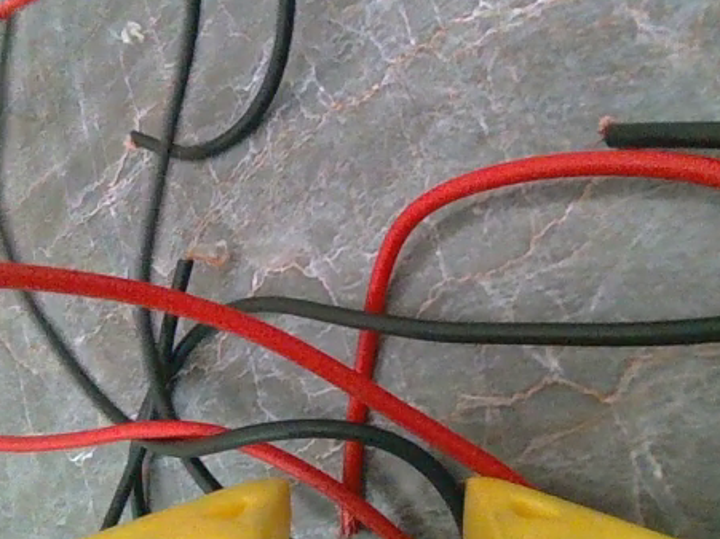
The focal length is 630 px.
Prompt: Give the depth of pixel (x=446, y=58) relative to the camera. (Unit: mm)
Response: Maybe 105 mm.

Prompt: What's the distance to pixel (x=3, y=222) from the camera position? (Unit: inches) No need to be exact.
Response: I'd estimate 8 in.

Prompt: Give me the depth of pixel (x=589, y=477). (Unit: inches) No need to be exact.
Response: The depth is 3 in.

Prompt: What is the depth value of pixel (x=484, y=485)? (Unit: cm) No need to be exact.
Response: Roughly 9 cm.

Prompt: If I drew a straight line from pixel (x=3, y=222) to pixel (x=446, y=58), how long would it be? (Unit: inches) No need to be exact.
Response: Best guess: 6 in.

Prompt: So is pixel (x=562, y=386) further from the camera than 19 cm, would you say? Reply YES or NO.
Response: NO.

